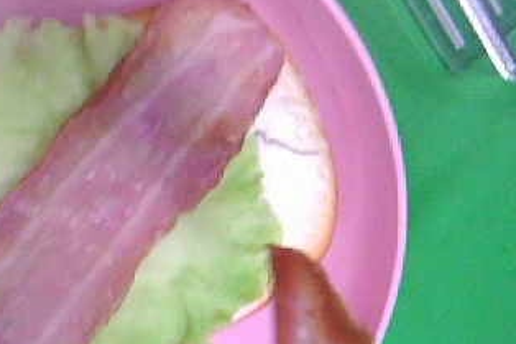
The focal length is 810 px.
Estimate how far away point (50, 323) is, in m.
0.24
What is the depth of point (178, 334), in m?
0.26
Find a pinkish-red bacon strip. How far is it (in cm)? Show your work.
Location: (22, 292)
Opposite edges: (54, 141), (161, 236)
Apparent size = sqrt((161 - 54)^2 + (236 - 141)^2) = 143 px
True size: about 4.0 cm
Distance = focal length * true size / apparent size = 810 * 4.0 / 143 = 22.7 cm
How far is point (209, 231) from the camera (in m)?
0.26
